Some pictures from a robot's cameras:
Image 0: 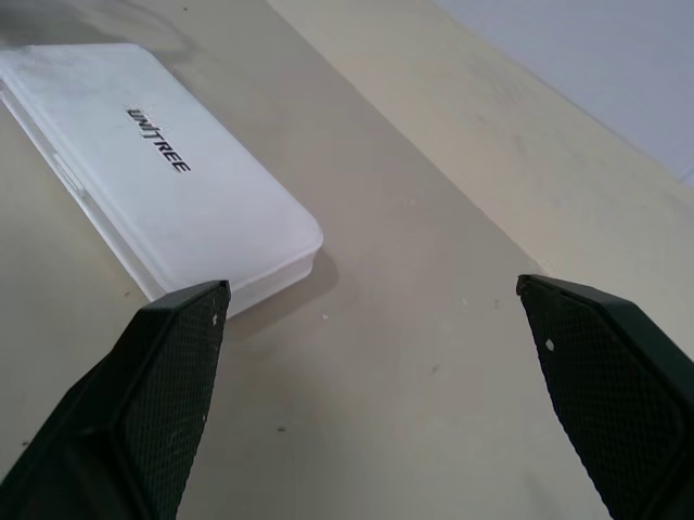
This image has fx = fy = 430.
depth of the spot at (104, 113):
20.5 cm
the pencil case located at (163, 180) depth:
18.9 cm
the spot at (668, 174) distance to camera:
45.1 cm
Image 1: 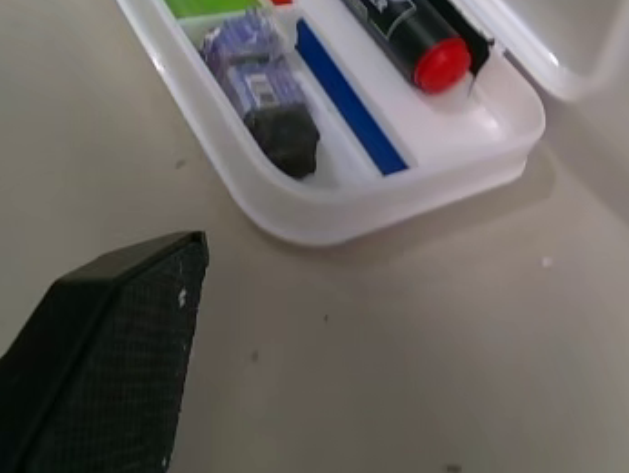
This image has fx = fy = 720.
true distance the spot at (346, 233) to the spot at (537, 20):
8.9 cm
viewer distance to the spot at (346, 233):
16.8 cm
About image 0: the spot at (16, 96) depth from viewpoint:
20.1 cm
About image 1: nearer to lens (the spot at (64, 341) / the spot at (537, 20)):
the spot at (64, 341)
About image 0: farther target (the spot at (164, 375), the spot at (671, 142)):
the spot at (671, 142)
